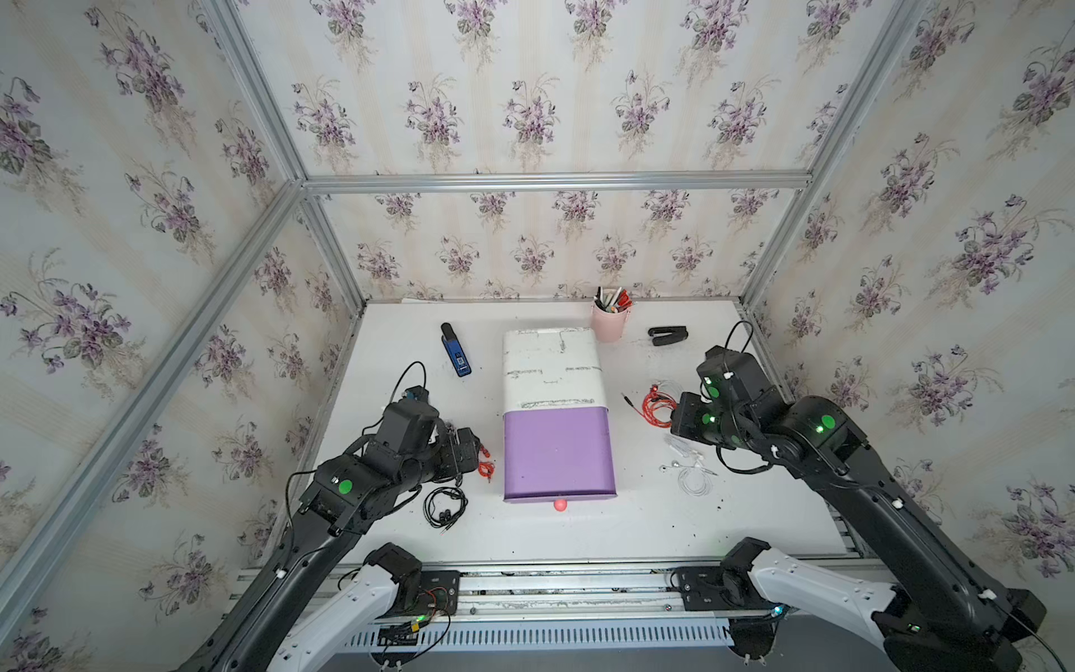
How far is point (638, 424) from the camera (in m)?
0.710
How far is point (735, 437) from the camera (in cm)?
51.7
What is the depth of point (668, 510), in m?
0.847
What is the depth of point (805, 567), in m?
0.586
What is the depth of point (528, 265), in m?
1.188
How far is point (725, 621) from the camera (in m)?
0.726
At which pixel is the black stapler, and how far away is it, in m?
(674, 333), 1.130 m
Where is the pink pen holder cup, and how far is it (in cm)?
(611, 309), 104.3 cm
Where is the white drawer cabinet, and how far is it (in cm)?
(540, 367), 79.7 cm
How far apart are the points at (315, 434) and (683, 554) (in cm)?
88.0
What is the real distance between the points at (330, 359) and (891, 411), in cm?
130.2
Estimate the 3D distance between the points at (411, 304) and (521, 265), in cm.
36.0
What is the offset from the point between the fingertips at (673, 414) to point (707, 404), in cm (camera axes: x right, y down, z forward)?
1.4, -3.4, -10.8
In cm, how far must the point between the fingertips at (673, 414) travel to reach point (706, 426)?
13.0
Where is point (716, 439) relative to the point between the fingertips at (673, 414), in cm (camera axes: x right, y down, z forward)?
1.4, 0.8, -14.0
